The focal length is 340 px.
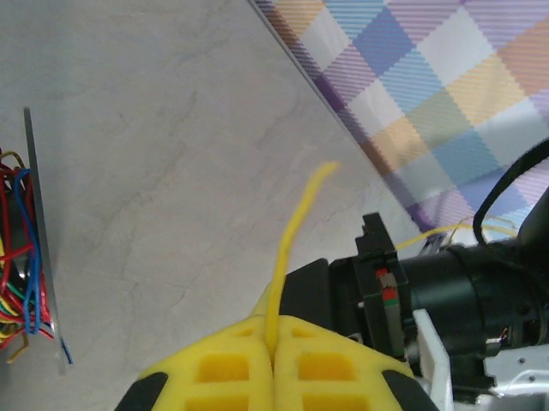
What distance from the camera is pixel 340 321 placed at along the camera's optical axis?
174 millimetres

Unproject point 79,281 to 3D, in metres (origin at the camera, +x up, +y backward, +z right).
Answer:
(-0.078, -0.347, -0.198)

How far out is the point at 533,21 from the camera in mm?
480

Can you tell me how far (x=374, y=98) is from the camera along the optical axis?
68.0cm

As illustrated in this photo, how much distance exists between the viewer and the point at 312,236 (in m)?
0.529

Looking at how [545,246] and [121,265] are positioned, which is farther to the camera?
[121,265]

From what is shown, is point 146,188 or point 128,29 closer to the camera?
point 146,188

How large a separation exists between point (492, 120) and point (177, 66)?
528mm

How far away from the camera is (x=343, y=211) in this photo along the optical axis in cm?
58.3

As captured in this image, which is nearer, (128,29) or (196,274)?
(196,274)

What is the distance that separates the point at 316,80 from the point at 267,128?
0.257m

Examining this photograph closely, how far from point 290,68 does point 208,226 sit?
37.5 cm

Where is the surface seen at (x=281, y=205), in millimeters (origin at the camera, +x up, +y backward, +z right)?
(2, -520, 19)

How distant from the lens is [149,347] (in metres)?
0.360

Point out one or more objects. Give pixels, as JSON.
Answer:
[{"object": "yellow cable", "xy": [286, 241]}]

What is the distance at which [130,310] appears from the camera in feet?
1.190

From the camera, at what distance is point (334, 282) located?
198 mm

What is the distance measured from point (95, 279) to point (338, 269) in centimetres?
27.4
